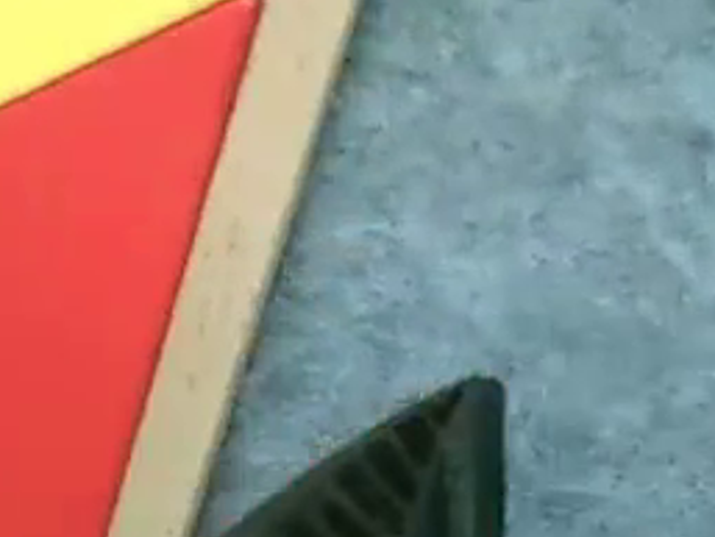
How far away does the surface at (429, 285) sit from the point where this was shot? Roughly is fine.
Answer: 16 cm
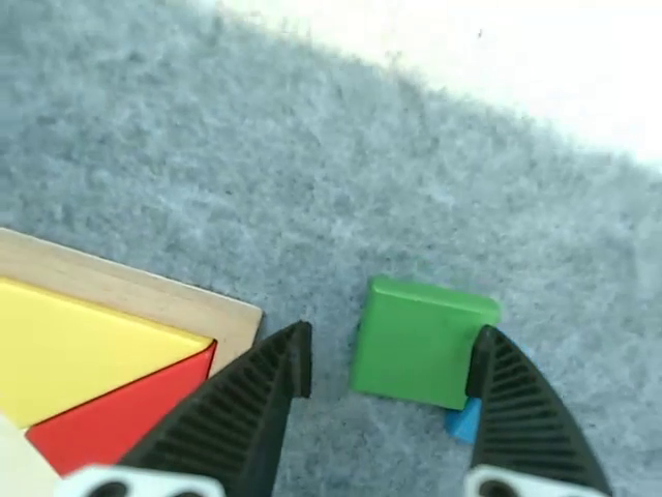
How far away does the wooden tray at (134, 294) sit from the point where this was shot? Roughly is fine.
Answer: 13 cm
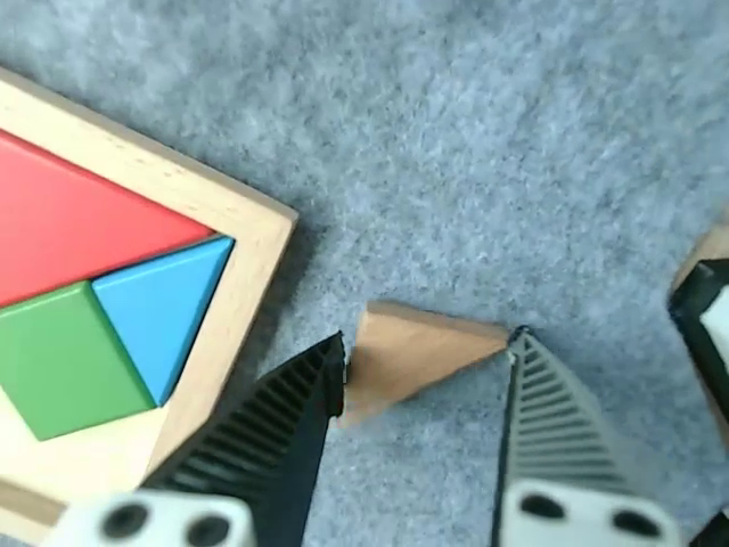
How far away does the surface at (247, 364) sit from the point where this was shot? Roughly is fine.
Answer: 13 cm
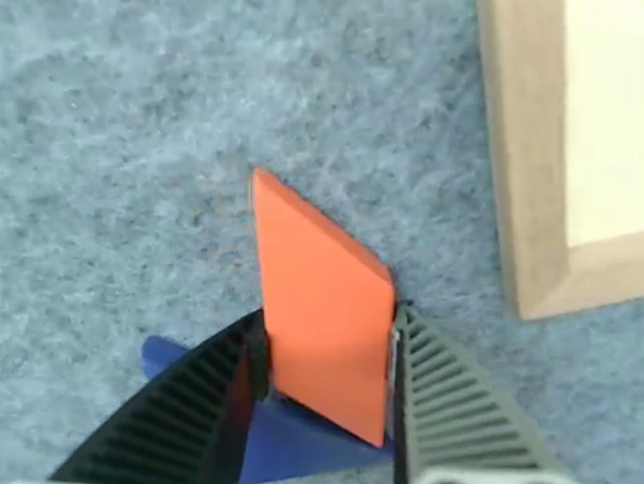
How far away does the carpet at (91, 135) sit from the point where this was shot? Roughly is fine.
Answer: 9 cm
